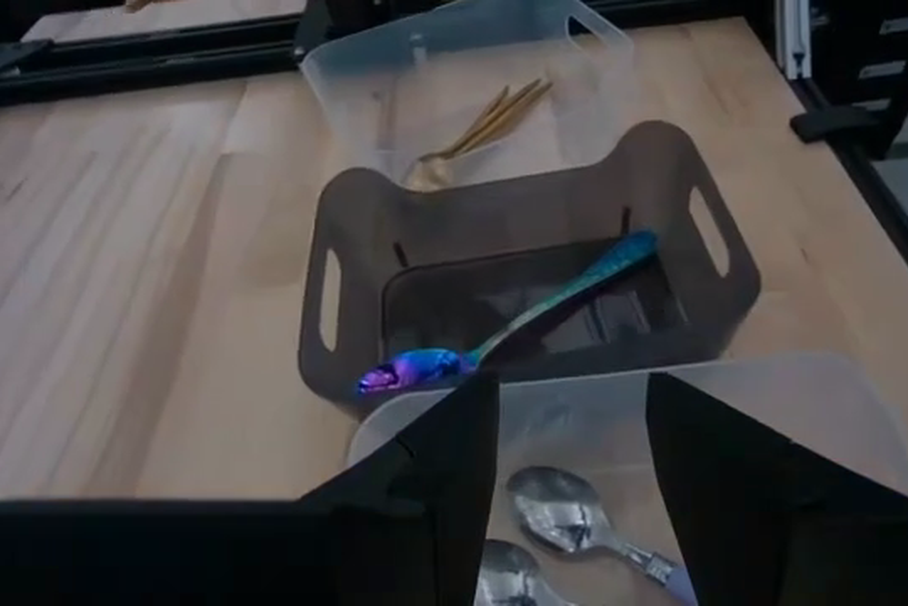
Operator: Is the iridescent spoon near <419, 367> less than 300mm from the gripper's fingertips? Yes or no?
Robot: Yes.
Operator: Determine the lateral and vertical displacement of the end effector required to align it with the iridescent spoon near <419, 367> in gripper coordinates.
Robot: 2.6in to the left and 2.4in down.
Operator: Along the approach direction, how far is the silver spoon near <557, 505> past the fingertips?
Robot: 4.4in.
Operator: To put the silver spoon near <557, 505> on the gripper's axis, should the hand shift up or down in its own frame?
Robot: Down.
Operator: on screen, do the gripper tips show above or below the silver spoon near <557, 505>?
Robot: Above.
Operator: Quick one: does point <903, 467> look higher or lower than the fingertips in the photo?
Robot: Lower.
